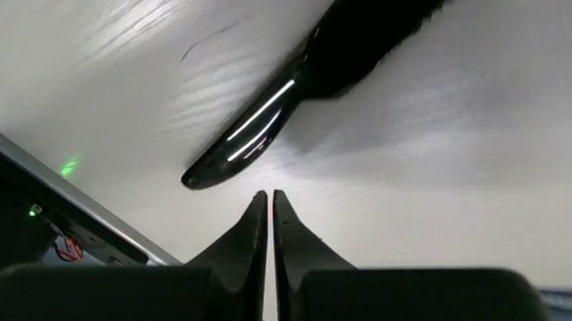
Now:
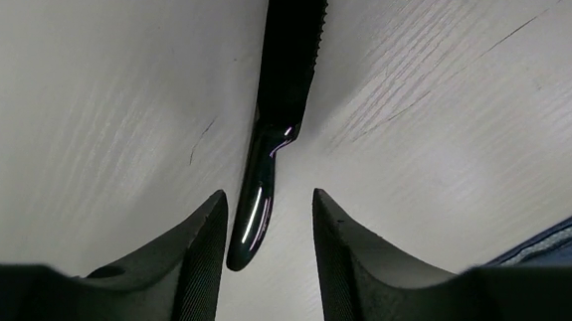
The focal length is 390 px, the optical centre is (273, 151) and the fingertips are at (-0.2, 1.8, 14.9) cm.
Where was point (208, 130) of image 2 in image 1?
[222, 33]
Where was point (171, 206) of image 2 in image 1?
[137, 95]
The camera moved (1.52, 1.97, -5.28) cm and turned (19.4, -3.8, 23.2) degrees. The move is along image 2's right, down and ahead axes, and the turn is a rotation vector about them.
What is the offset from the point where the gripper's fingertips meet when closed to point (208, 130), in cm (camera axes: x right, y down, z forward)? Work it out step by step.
In image 1: (222, 33)
Lens distortion: small
With the camera's turn undone = (222, 33) rotated by (-19.4, 3.8, -23.2) degrees = (234, 188)
Disparity in y = 188 - 130 = 58 px
Pixels from centre = 188 - 151 = 37 px
Depth = (focal length × move down - pixels from centre × move ahead) / disparity = (390 × 1.97 - 37 × (-5.28)) / 58 = (768.3 - (-195.36)) / 58 = 963.66 / 58 = 16.6 cm
Right of the camera = (x - centre x) × depth / focal length = (208 - 273) × 16.6 / 390 = -2.8 cm
Down from the camera = (y - centre y) × depth / focal length = (130 - 151) × 16.6 / 390 = -0.9 cm
Offset = (right, down, depth) - fingertips = (-2.8, -0.9, 16.6) - (-0.2, 1.8, 14.9) = (-2.6, -2.7, 1.7) cm
Is that point where the fingertips would close? no
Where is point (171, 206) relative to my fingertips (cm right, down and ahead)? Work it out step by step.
In image 1: (137, 95)
Lens distortion: small
With the camera's turn undone = (137, 95) rotated by (-19.4, 3.8, -23.2) degrees = (177, 279)
Disparity in y = 279 - 206 = 73 px
Pixels from centre = 279 - 151 = 128 px
Depth = (focal length × move down - pixels from centre × move ahead) / disparity = (390 × 1.97 - 128 × (-5.28)) / 73 = (768.3 - (-675.84)) / 73 = 1444.14 / 73 = 19.8 cm
Right of the camera = (x - centre x) × depth / focal length = (171 - 273) × 19.8 / 390 = -5.2 cm
Down from the camera = (y - centre y) × depth / focal length = (206 - 151) × 19.8 / 390 = 2.8 cm
Offset = (right, down, depth) - fingertips = (-5.2, 2.8, 19.8) - (-0.2, 1.8, 14.9) = (-5.0, 1.0, 4.9) cm
Is that point where the fingertips would close? no
